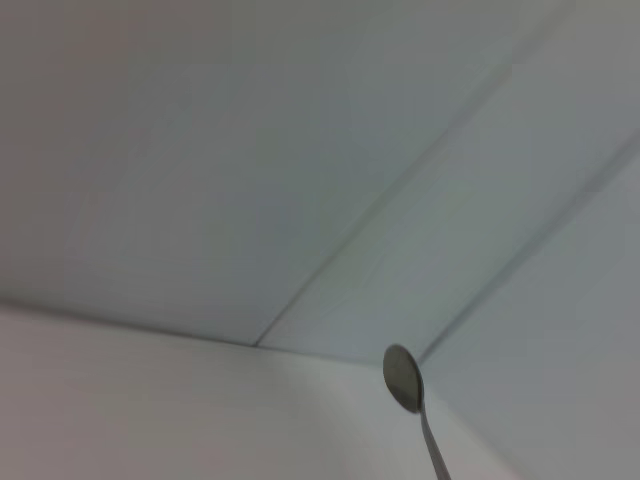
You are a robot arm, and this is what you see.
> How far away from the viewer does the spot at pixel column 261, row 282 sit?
56.2 centimeters
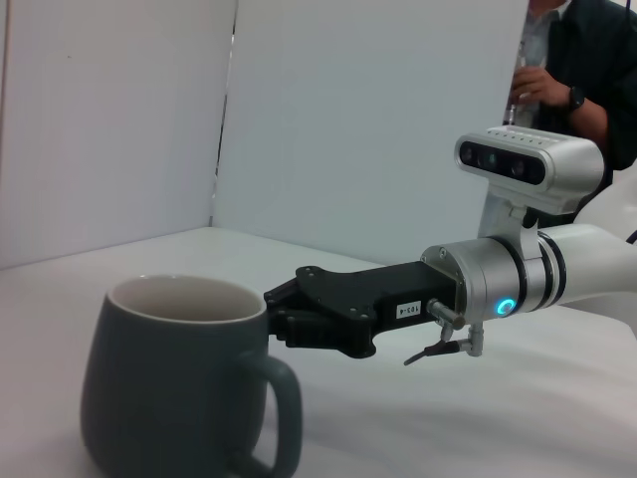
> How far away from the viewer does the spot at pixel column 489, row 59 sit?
79.2 centimeters
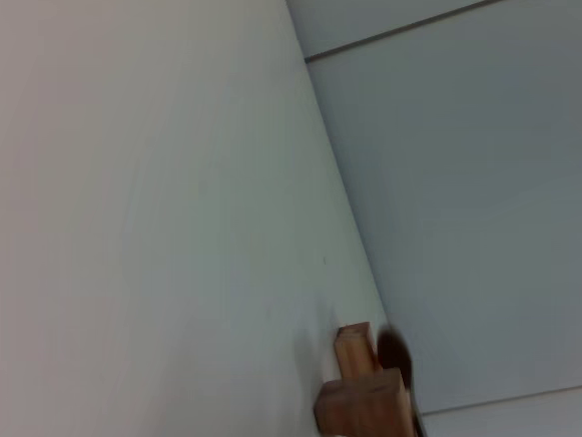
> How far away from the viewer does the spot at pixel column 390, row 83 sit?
48.6 centimeters
